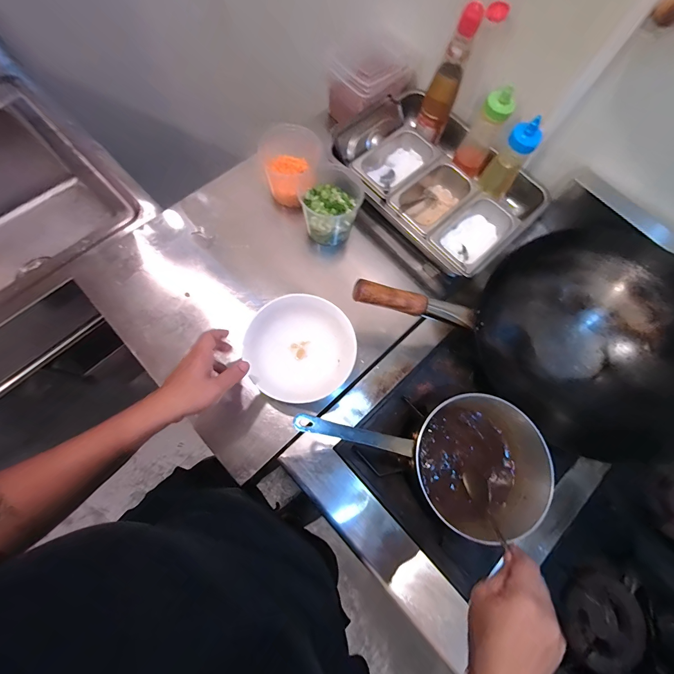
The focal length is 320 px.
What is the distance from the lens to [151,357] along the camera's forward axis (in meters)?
0.568

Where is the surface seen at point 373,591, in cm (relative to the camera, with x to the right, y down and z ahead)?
(12.9, 90.7, 114.4)

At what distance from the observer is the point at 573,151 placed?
572mm

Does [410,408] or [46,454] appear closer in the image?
[46,454]

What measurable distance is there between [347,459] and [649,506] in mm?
537

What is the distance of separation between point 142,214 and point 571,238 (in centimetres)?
82.0

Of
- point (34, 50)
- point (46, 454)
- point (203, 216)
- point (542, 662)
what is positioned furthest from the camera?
point (34, 50)

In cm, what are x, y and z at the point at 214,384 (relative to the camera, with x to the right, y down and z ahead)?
(-15.3, 5.9, 39.9)

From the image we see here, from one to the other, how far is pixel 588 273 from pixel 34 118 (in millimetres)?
1241

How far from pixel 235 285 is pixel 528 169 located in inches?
24.76

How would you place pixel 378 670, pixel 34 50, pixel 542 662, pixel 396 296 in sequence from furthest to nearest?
pixel 378 670 → pixel 34 50 → pixel 396 296 → pixel 542 662

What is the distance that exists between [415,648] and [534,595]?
3.652ft

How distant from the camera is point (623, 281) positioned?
565 millimetres

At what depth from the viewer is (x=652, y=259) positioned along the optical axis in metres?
0.546

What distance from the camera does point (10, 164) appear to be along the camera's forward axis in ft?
2.828

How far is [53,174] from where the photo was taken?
0.939 m

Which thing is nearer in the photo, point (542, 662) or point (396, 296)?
point (542, 662)

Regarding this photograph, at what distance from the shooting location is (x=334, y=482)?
52.3 centimetres

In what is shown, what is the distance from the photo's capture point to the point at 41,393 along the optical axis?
1.236 meters

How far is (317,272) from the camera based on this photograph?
0.681 m

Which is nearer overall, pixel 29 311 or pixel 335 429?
pixel 335 429

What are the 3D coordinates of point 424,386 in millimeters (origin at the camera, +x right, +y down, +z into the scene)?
(156, 88, 573)

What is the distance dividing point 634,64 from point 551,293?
0.345 metres
